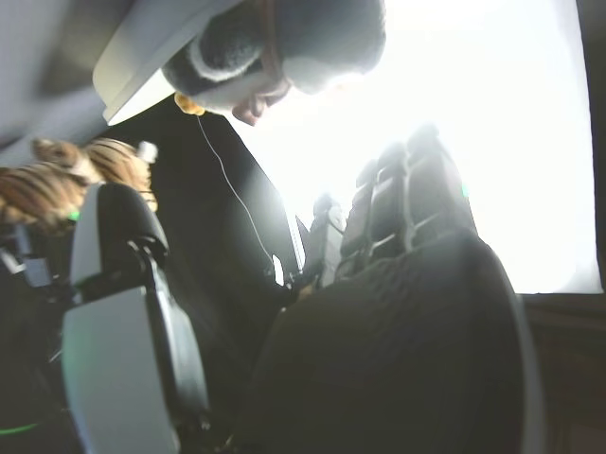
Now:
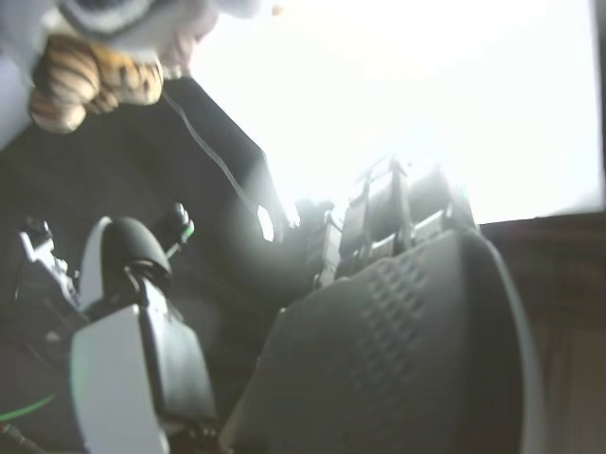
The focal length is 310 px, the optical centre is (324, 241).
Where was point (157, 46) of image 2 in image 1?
[234, 101]
